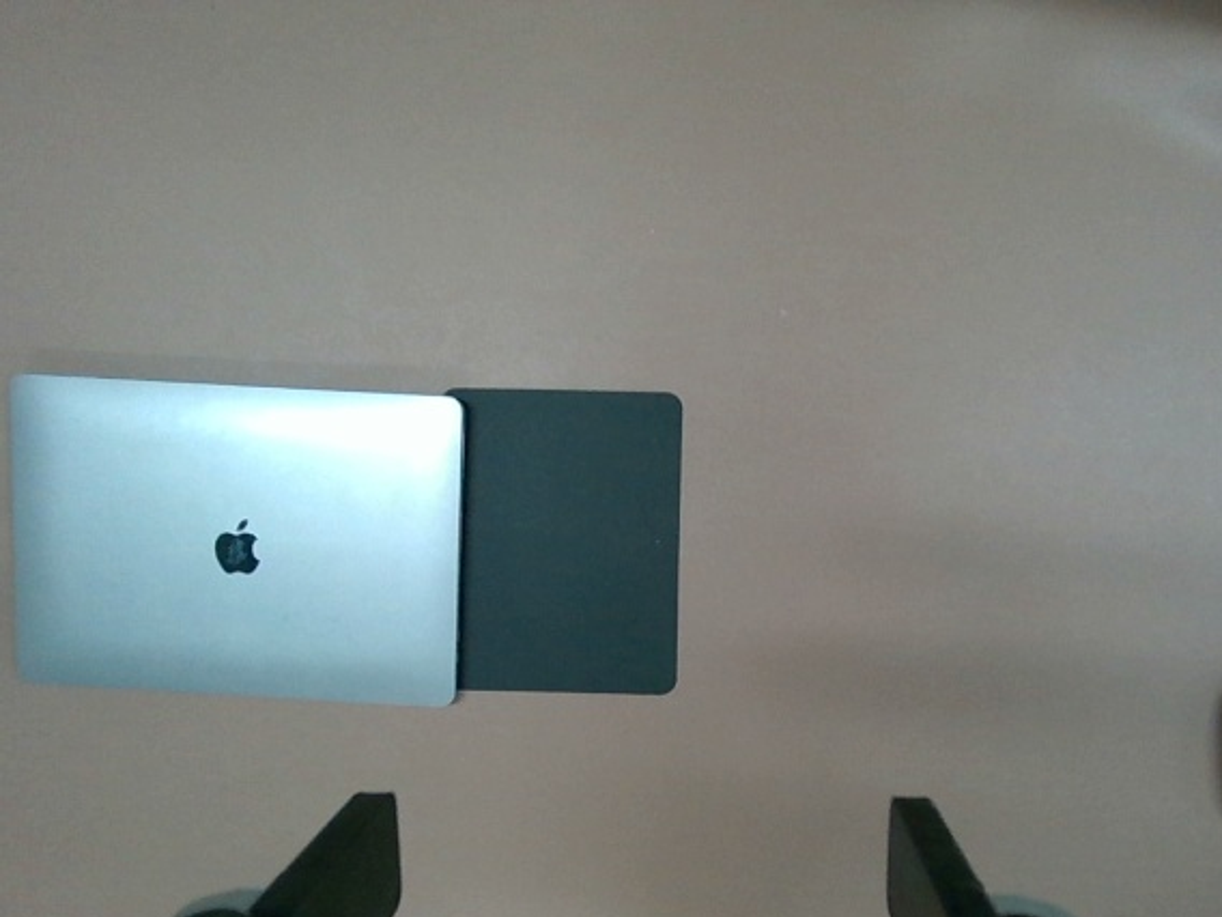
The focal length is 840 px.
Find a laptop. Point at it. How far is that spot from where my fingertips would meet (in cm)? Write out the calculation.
Where the fingertips would meet: pixel (642, 841), depth ≈ 16.4 cm
Laptop: pixel (222, 539), depth ≈ 56.3 cm
Forward = object depth - fingertip depth = 56.3 - 16.4 = 39.9 cm
Right of the fingertips ≈ -31.1 cm
Down from the fingertips ≈ -5.3 cm
Distance = sqrt(forward^2 + right^2 + down^2) = sqrt(39.9^2 + (-31.1)^2 + (-5.3)^2) = 50.9 cm
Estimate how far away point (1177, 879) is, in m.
0.600
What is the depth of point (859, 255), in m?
0.557
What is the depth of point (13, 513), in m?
0.559
